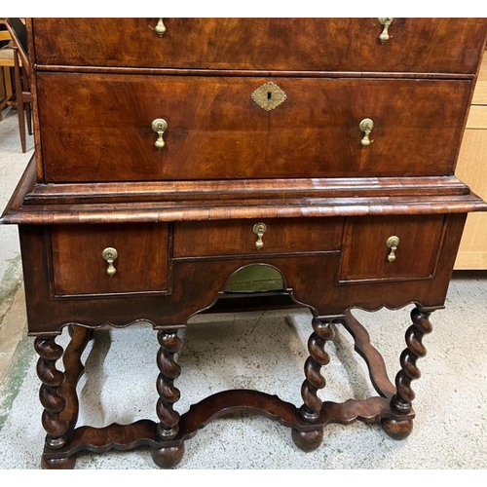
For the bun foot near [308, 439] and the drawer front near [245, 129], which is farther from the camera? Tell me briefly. The bun foot, I'd say.
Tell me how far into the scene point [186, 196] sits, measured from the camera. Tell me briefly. About 6.1ft.
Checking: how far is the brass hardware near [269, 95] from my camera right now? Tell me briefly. The depth is 6.0ft.
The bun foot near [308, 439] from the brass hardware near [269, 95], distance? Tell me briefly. Estimated: 2.9ft.
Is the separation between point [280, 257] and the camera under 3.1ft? no
